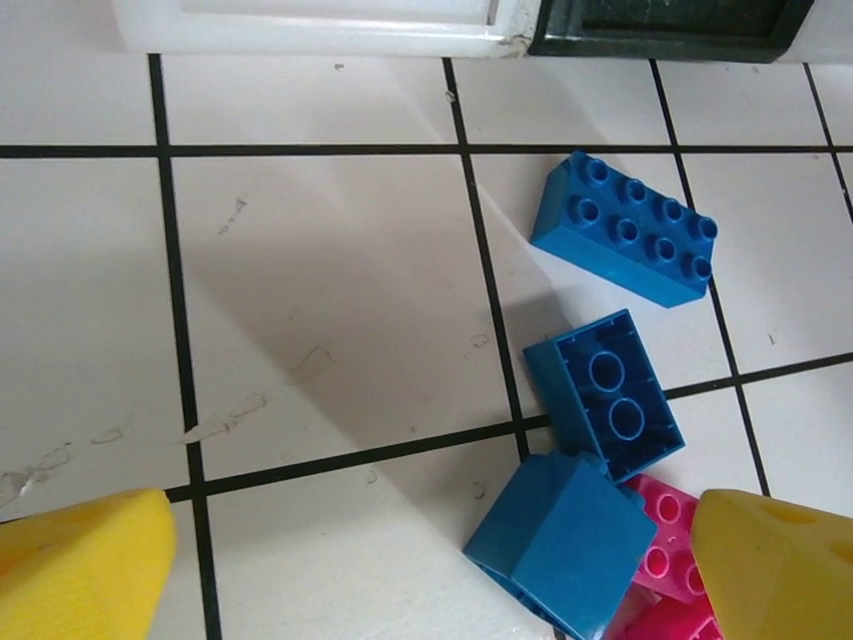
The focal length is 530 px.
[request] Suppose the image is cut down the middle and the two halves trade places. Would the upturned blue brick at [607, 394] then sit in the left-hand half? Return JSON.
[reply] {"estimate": "yes"}
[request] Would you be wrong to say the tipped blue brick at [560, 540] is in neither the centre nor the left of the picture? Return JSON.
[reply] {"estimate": "no"}
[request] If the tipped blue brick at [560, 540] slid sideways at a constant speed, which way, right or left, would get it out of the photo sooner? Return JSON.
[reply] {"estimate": "right"}
